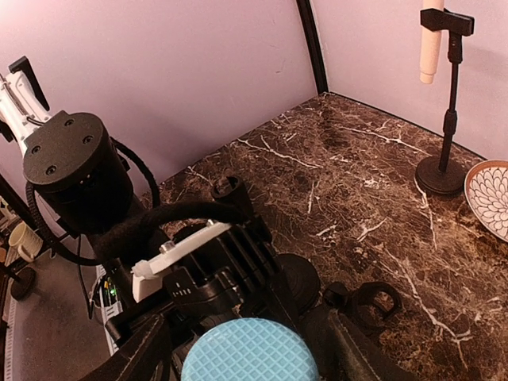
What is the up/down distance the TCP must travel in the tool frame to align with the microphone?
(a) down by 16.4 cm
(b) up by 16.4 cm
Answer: b
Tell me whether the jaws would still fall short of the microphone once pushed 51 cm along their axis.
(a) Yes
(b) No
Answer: b
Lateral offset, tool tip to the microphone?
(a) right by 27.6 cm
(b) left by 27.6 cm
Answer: a
